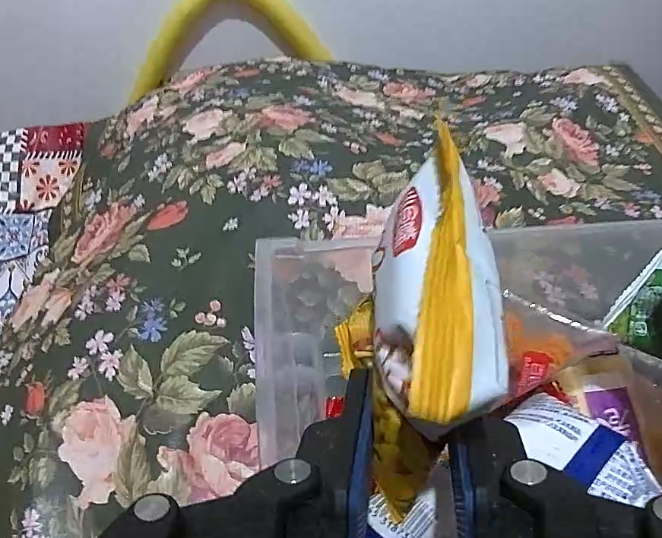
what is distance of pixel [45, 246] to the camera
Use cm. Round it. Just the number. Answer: 56
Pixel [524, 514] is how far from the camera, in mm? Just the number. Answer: 65
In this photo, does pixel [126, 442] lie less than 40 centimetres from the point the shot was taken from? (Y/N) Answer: Y.
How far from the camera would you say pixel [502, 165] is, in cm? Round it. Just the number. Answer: 35
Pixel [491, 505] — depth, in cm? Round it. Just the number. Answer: 7
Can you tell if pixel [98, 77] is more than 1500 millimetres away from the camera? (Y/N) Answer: N.
